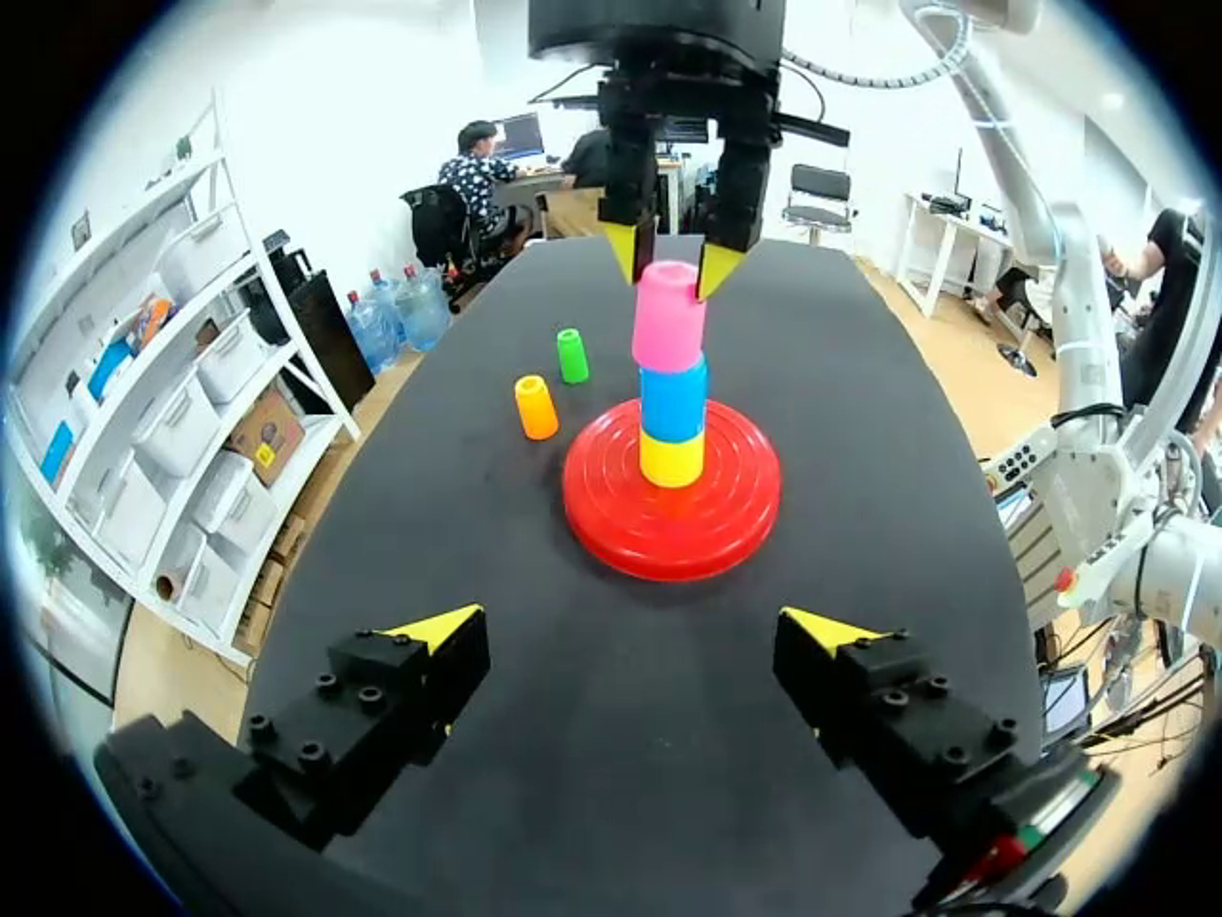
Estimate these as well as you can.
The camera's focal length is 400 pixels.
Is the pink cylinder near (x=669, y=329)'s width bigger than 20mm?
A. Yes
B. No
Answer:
A
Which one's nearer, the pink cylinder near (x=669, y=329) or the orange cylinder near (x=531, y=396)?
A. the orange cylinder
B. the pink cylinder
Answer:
B
